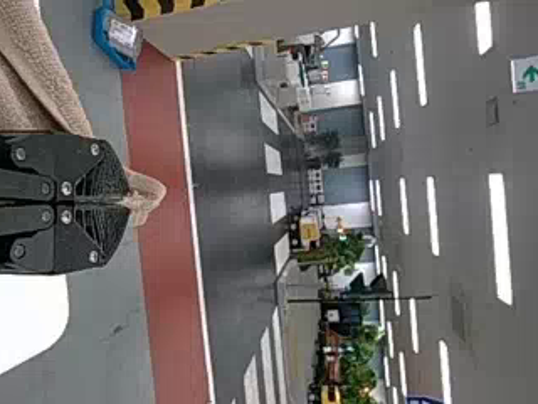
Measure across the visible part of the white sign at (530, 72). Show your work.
Real size ≈ 21.4 cm
Edge pixels: (529, 57), (533, 89)
Size in the image = sqrt((533 - 529)^2 + (89 - 57)^2) = 32 px
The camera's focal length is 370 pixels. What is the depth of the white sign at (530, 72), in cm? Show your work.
Distance from the camera = focal length * real size / size in the image = 370 * 21.4 / 32 = 247.4 cm
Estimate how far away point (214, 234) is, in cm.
354.9
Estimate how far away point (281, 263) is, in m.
7.174
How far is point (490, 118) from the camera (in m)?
3.472
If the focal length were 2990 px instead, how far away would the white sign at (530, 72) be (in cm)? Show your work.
Distance from the camera = focal length * real size / size in the image = 2990 * 21.4 / 32 = 1999.6 cm
